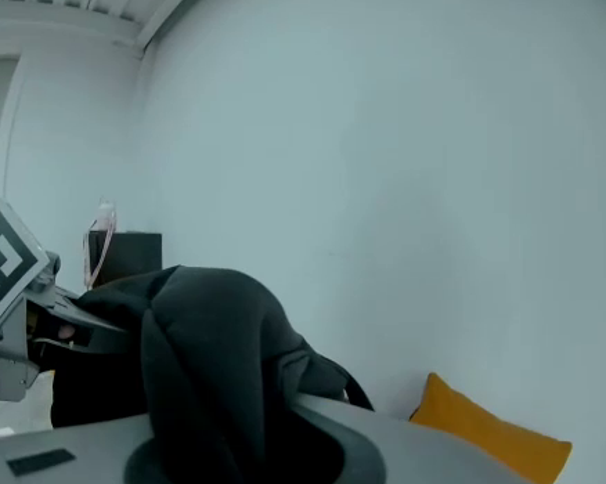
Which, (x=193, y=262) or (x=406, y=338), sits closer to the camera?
(x=406, y=338)

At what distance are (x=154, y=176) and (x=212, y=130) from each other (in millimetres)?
598

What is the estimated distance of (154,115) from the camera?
112.6 centimetres

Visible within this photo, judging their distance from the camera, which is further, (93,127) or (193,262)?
(93,127)

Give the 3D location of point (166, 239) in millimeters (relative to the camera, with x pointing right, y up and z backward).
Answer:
(-723, 36, -974)

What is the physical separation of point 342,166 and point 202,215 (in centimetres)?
57.9

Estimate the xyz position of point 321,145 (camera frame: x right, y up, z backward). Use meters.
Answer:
(0.053, 0.249, -0.540)

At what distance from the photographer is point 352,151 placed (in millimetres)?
500

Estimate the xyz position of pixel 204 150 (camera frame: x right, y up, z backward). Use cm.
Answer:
(-39.6, 40.3, -80.1)

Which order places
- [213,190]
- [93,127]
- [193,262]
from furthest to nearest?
[93,127]
[193,262]
[213,190]

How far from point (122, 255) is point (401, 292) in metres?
1.197

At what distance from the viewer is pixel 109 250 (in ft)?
2.517

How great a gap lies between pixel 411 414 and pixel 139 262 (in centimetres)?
129.9

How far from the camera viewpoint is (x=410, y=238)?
43.0cm

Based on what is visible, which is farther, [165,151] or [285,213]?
[165,151]

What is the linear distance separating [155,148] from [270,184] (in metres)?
1.007

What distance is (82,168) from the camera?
99.9 centimetres

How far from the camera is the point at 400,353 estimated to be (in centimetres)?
41.3

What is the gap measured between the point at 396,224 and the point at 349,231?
106mm

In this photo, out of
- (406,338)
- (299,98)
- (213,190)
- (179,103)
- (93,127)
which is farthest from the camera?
(93,127)

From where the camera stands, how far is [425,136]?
41.8 centimetres

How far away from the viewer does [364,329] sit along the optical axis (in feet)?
1.509

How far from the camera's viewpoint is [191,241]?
0.838 metres
